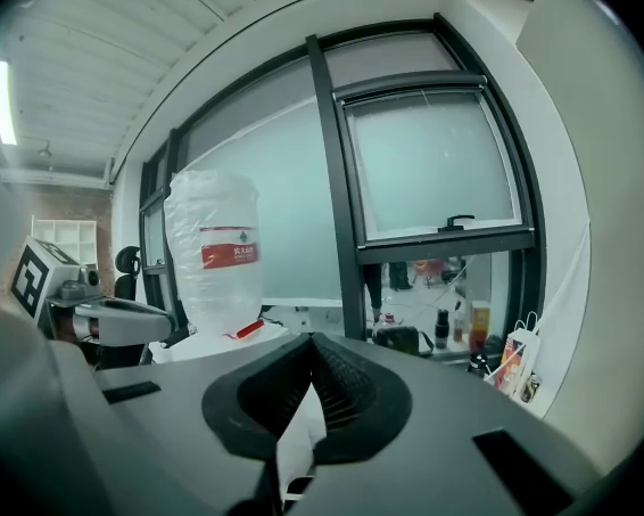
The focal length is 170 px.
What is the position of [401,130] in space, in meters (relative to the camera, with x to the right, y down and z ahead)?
(0.404, -0.626, 0.692)

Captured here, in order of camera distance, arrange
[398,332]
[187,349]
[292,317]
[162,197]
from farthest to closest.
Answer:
[162,197] > [292,317] > [398,332] > [187,349]

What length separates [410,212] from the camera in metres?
0.726

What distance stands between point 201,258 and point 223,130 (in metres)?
1.374

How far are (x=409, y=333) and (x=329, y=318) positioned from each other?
50.2 centimetres

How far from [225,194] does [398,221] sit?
0.701 meters

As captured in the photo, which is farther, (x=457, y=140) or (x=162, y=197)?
(x=162, y=197)

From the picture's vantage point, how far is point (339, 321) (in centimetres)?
99.1

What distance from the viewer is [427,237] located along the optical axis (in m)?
0.666

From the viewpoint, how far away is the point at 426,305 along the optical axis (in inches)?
36.53

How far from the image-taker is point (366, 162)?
0.763m

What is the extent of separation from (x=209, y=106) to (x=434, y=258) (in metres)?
2.144

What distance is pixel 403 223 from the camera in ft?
2.432

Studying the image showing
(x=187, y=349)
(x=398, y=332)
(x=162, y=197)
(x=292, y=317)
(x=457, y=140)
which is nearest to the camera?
(x=187, y=349)

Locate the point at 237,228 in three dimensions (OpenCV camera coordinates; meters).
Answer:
(-0.218, -0.075, 0.408)

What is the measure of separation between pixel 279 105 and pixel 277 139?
12.03 inches

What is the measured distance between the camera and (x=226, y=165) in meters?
1.046

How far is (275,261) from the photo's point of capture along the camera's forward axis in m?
0.973

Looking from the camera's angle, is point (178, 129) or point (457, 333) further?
point (178, 129)

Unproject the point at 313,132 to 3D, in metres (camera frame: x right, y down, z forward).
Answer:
(-0.040, -0.698, 0.821)

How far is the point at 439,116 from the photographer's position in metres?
0.616

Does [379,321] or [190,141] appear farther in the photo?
[190,141]

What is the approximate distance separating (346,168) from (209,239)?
643mm
